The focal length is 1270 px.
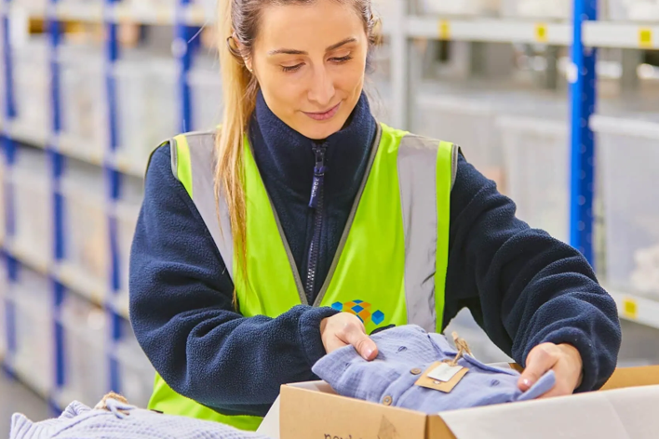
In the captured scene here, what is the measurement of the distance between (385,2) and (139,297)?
5.62 feet

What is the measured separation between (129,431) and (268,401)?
35cm

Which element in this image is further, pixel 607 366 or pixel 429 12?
pixel 429 12

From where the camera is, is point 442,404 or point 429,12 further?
point 429,12

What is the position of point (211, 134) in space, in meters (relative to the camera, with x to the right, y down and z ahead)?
(-0.18, -0.13, 1.95)

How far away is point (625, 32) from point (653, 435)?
1.40 m

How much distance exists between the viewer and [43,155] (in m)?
6.25

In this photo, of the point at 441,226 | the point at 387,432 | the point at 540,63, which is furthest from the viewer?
the point at 540,63

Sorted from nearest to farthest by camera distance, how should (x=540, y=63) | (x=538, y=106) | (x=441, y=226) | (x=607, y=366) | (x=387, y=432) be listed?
1. (x=387, y=432)
2. (x=607, y=366)
3. (x=441, y=226)
4. (x=538, y=106)
5. (x=540, y=63)

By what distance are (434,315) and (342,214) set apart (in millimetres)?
206

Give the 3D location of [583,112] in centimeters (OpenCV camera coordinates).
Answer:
(55, -23, 276)

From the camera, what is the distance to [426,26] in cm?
315

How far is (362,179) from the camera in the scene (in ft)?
6.23

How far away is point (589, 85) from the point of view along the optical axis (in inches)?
108

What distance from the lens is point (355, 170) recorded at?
1891mm

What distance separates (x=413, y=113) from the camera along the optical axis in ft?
10.9

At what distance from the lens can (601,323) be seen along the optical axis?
5.36ft

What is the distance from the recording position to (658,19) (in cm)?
260

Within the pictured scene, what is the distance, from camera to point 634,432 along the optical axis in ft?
4.51

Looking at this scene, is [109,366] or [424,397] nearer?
[424,397]

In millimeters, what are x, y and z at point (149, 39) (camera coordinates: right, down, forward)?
(-813, -813, 5787)

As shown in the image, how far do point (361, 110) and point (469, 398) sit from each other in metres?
0.63

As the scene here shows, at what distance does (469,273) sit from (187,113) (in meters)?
2.48
